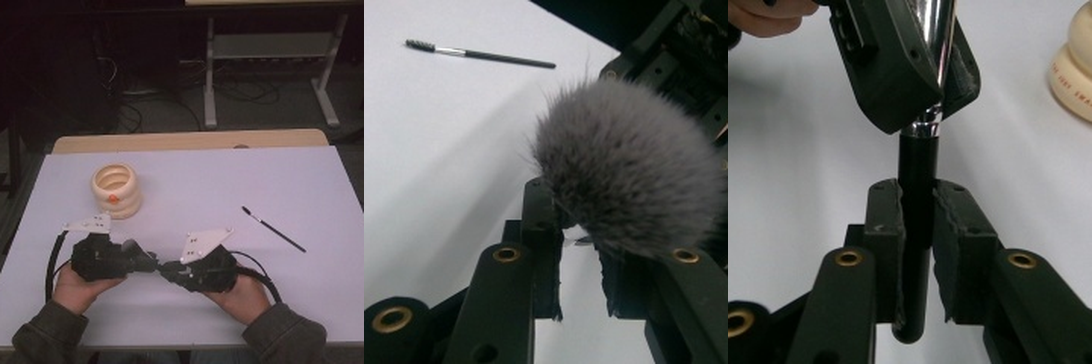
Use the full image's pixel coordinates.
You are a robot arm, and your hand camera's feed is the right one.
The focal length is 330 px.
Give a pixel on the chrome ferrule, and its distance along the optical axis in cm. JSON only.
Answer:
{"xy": [929, 46], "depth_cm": 9.1}

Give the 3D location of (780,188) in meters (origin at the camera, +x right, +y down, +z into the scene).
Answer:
(-0.082, 0.004, 0.203)

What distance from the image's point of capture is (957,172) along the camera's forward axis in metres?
0.226

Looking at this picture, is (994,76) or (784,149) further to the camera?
(994,76)

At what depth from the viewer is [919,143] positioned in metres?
0.088

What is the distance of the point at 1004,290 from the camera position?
0.208 feet

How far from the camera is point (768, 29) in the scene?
7.29 inches

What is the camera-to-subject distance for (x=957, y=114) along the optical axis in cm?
26.1

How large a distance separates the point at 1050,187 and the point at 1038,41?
18.5cm

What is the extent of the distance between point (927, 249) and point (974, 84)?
0.162ft

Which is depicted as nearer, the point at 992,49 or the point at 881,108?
the point at 881,108

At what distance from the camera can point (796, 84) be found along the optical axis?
0.265 meters

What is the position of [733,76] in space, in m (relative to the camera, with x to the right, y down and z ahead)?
(-0.148, -0.088, 0.263)

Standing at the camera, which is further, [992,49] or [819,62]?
[992,49]

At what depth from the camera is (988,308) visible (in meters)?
0.072

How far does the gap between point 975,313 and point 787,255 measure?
0.132 metres

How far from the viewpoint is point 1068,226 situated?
0.209 meters

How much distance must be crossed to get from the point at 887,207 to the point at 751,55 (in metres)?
0.269
